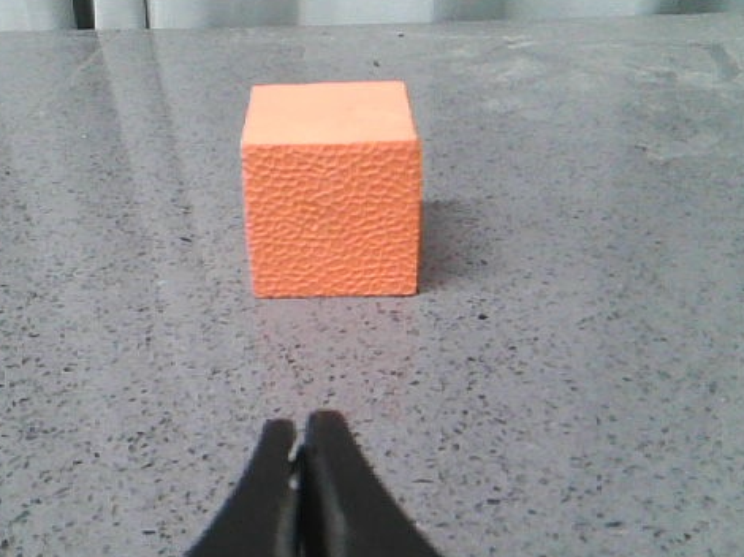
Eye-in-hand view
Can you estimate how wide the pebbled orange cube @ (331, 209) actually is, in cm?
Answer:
6 cm
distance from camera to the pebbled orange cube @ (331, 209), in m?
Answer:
0.26 m
